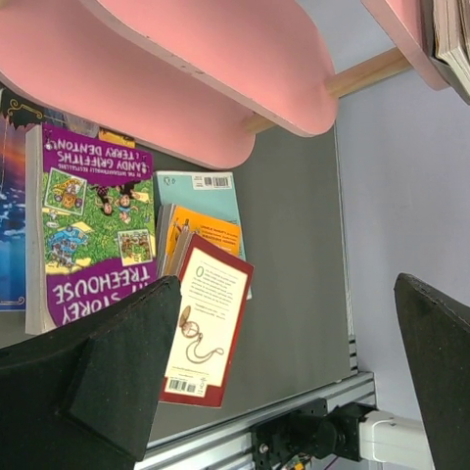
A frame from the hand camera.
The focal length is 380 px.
Question: I need to know whether the red book at pixel column 214, row 278 is less than 61 cm from the hand's fingertips. Answer yes or no.
Answer: yes

Question: Figure out the distance from the fingertips to the purple Treehouse book at pixel column 95, row 225. In cm, please. A rough figure will do. Number only.
Answer: 31

